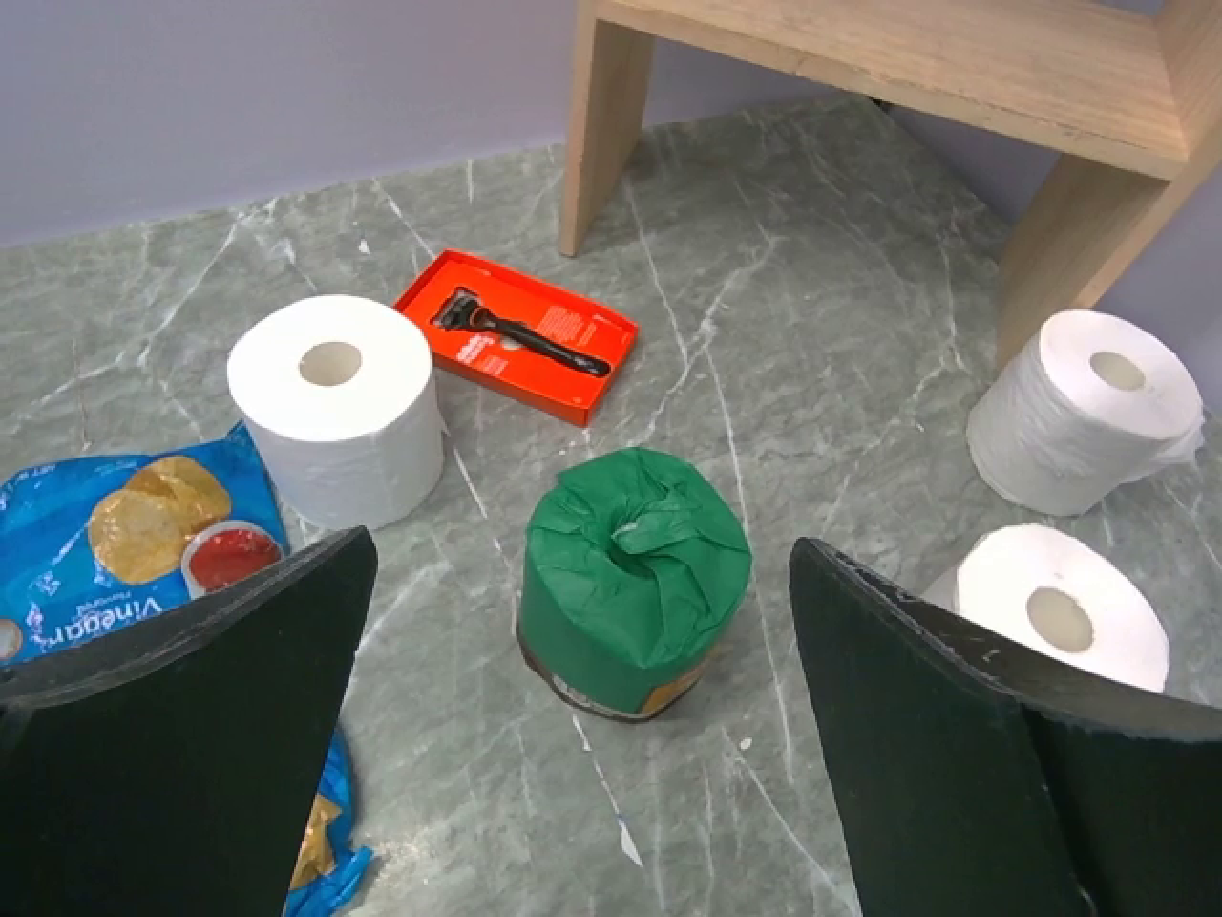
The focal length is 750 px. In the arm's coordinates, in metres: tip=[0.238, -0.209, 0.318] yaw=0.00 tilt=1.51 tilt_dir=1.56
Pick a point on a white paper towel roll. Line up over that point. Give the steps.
White paper towel roll: at (333, 390)
Going straight down, the gripper lands at: (520, 832)
Error right in the image ≈ -0.123 m
Error up in the image ≈ 0.201 m
Image right, in the arm's axes = (cos(yaw), sin(yaw)) = (cos(0.00), sin(0.00)) = (1.000, 0.000)
Image up, in the arm's axes = (-sin(yaw), cos(yaw)) = (0.000, 1.000)
Move = error right × image right + error up × image up = -0.123 × (1.000, 0.000) + 0.201 × (0.000, 1.000) = (-0.123, 0.201) m
New position = tip + move = (0.238, -0.209) + (-0.123, 0.201) = (0.115, -0.008) m
Length of the move = √((-0.123)² + 0.201²) = 0.236 m
Lined up before moving (within 0.02 m)? 0.236 ≥ 0.02, so no
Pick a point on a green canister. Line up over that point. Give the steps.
Green canister: at (638, 553)
Going straight down, the gripper lands at: (520, 832)
Error right in the image ≈ 0.045 m
Error up in the image ≈ 0.107 m
Image right, in the arm's axes = (cos(yaw), sin(yaw)) = (cos(0.00), sin(0.00)) = (1.000, 0.000)
Image up, in the arm's axes = (-sin(yaw), cos(yaw)) = (0.000, 1.000)
Move = error right × image right + error up × image up = 0.045 × (1.000, 0.000) + 0.107 × (0.000, 1.000) = (0.045, 0.107) m
New position = tip + move = (0.238, -0.209) + (0.045, 0.107) = (0.283, -0.102) m
Length of the move = √(0.045² + 0.107²) = 0.116 m
Lined up before moving (within 0.02 m)? 0.116 ≥ 0.02, so no
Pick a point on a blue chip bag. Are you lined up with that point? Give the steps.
Blue chip bag: at (65, 597)
Going straight down, the gripper lands at: (520, 832)
Error right in the image ≈ -0.252 m
Error up in the image ≈ 0.098 m
Image right, in the arm's axes = (cos(yaw), sin(yaw)) = (cos(0.00), sin(0.00)) = (1.000, 0.000)
Image up, in the arm's axes = (-sin(yaw), cos(yaw)) = (0.000, 1.000)
Move = error right × image right + error up × image up = -0.252 × (1.000, 0.000) + 0.098 × (0.000, 1.000) = (-0.252, 0.098) m
New position = tip + move = (0.238, -0.209) + (-0.252, 0.098) = (-0.014, -0.111) m
Length of the move = √((-0.252)² + 0.098²) = 0.270 m
Lined up (within 0.02 m)? 0.270 ≥ 0.02, so no
